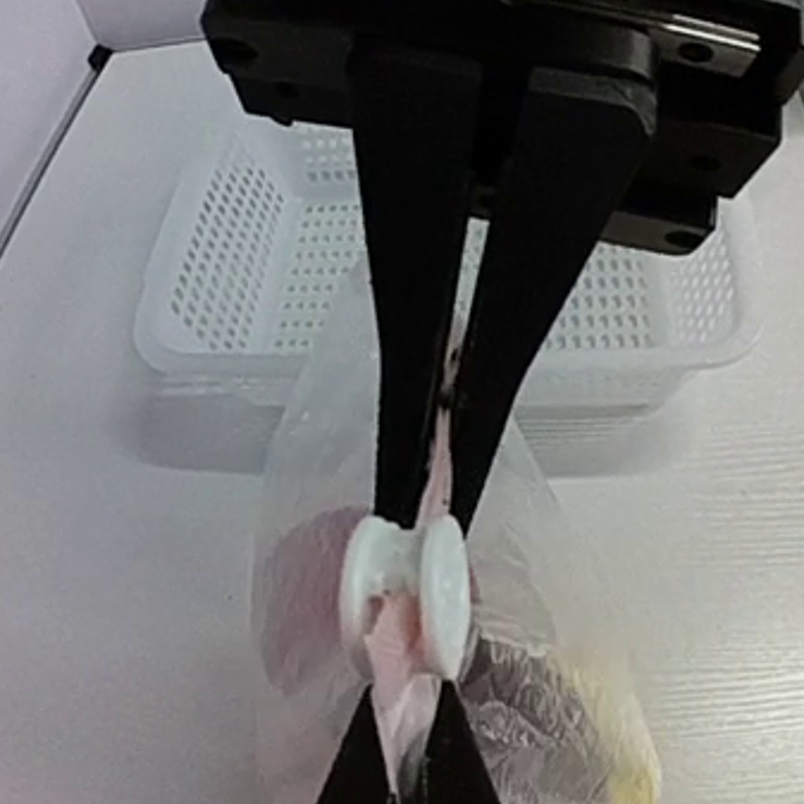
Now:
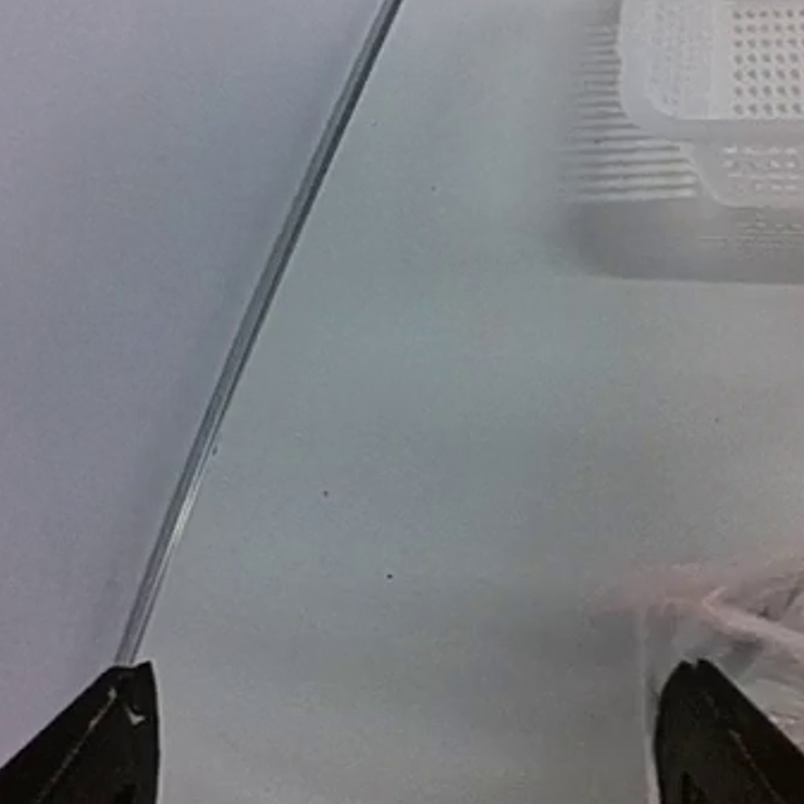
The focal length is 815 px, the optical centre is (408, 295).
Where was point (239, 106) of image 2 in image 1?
out of view
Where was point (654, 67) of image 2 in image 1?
[179, 295]
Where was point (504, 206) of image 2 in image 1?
[87, 397]
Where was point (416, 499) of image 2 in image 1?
[6, 652]
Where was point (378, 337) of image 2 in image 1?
out of view
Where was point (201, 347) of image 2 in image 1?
out of view
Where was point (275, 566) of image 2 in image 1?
out of view
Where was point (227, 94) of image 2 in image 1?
out of view
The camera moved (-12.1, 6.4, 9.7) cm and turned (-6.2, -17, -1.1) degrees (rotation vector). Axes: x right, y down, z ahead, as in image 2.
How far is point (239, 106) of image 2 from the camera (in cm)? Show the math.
In image 1: out of view, so can't triangulate
Depth ~ 55.0 cm
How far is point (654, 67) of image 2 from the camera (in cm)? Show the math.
In image 1: (179, 295)
Lens distortion: too large to triangulate
Depth ~ 40.2 cm
